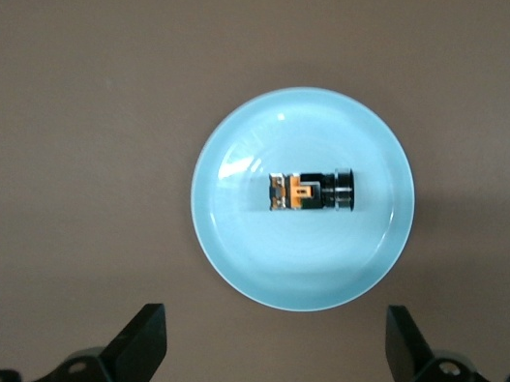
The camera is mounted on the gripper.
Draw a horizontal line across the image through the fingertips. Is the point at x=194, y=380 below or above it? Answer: below
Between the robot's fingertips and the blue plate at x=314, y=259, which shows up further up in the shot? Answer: the blue plate at x=314, y=259
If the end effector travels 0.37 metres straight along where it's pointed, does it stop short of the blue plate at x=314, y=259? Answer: no
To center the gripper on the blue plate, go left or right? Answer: right
